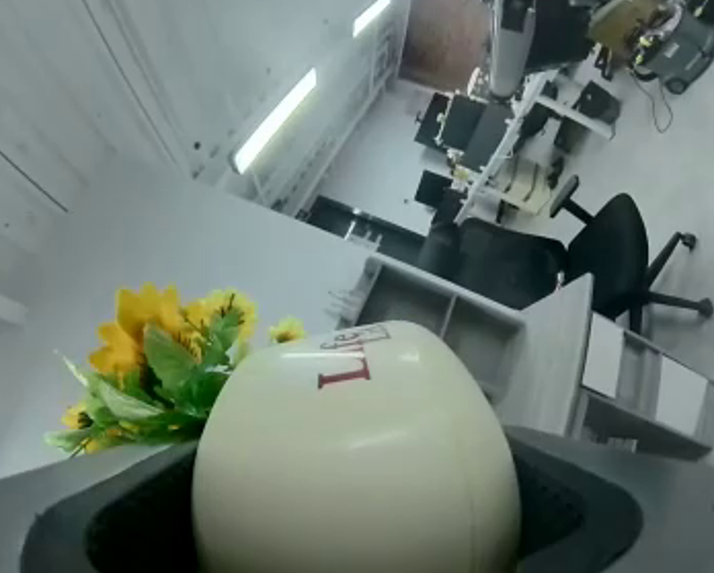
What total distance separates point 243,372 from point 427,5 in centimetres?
550.1

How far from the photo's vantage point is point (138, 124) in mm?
1705

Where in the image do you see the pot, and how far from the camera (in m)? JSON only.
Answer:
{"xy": [358, 485], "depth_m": 0.058}

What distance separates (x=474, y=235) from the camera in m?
1.352

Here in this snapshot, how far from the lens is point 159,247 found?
3.444 feet

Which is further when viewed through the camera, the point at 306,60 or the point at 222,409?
the point at 306,60

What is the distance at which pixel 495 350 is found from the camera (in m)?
0.958

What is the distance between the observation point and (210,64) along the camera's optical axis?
6.454 feet

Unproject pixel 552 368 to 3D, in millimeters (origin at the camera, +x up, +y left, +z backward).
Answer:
(-212, -501, -705)

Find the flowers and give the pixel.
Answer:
[167,366]

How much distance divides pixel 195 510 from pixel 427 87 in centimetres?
587.5

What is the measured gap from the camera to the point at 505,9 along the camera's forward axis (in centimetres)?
19.2

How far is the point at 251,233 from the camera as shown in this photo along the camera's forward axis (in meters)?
1.091

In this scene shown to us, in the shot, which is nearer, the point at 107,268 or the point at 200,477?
the point at 200,477

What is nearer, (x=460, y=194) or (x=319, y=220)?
(x=460, y=194)

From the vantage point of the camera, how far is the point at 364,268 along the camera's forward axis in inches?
41.56

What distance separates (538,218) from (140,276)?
3140 mm

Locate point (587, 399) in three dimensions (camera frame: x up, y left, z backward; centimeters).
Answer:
(-24.8, -50.1, -56.3)

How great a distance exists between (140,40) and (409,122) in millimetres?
3790
